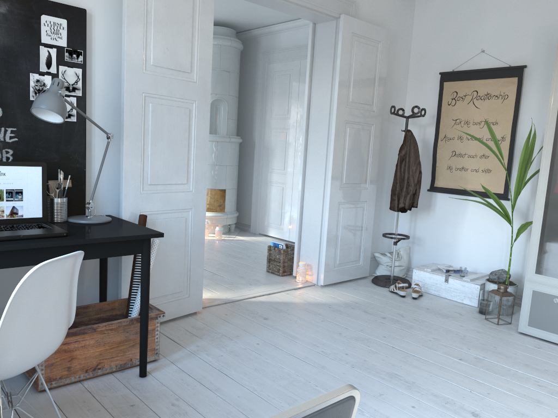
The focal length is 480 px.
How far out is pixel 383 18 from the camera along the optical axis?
4.49 metres

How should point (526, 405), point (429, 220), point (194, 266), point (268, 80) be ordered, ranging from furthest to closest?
1. point (268, 80)
2. point (429, 220)
3. point (194, 266)
4. point (526, 405)

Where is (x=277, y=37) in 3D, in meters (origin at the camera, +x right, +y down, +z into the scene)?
(-0.02, -2.39, 6.41)

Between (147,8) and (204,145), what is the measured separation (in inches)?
35.5

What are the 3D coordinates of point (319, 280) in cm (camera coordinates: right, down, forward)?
(37, 57, 439)

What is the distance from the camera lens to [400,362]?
2859 mm

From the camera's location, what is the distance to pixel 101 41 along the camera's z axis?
2.82 m

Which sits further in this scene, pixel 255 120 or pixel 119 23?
pixel 255 120

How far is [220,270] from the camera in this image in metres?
4.69

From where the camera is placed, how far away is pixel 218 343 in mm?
2969

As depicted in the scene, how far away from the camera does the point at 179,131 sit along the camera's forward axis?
311 cm

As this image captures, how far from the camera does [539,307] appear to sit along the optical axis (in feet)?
11.0

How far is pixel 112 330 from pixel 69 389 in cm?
33

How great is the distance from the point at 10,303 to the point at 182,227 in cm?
182

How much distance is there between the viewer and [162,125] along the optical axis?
3001 millimetres

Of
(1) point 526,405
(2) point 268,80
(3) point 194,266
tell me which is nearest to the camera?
(1) point 526,405

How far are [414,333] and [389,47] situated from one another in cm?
275

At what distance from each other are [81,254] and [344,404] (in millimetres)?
1169

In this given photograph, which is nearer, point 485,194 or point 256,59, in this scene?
point 485,194

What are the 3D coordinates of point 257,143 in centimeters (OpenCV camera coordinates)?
(-30, -104, 673)

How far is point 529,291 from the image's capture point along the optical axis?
134 inches

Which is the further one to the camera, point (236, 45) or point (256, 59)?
point (256, 59)

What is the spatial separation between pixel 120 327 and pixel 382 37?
3.39 m
